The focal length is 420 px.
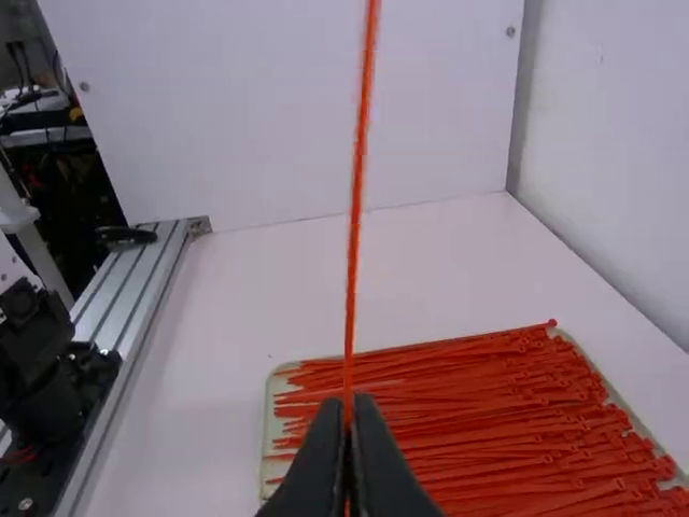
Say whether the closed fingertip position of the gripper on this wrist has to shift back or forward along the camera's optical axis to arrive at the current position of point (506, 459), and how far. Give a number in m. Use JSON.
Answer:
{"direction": "forward", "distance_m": 0.298}

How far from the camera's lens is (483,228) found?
77.0cm

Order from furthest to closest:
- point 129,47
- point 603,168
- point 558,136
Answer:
point 558,136 > point 129,47 > point 603,168

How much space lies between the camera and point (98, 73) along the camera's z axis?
68.8 centimetres

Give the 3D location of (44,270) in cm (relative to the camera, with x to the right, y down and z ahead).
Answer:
(-77.0, 1.9, 106.8)

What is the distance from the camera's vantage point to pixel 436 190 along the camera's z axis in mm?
872

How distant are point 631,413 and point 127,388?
560mm

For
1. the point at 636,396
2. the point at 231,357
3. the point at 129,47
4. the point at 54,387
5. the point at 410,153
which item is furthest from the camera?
the point at 410,153

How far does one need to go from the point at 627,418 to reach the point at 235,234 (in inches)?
27.20

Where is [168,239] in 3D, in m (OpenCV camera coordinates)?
(-0.326, -0.044, 0.774)

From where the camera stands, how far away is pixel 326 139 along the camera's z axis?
31.11 inches

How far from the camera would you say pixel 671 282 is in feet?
1.75

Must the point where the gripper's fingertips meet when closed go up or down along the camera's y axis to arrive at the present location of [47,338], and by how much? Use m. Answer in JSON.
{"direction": "down", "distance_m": 0.031}

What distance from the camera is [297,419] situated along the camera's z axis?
0.46m

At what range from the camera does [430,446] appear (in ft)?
1.35

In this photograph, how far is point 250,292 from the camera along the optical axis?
0.67 m

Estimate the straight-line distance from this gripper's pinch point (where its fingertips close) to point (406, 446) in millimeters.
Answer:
356

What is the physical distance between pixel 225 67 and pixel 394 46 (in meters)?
0.29

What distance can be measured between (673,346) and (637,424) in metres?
0.15

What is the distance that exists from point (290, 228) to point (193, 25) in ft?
1.25

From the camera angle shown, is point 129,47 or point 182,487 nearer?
point 182,487

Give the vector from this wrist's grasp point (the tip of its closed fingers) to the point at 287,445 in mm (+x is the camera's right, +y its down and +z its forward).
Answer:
(-60, 152, 339)

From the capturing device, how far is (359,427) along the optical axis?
75 millimetres

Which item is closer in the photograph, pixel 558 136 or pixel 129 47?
pixel 129 47

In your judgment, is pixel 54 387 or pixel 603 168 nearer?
pixel 54 387

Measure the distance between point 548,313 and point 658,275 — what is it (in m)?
0.15

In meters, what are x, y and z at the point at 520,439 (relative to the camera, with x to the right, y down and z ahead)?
(0.169, 0.171, 0.406)
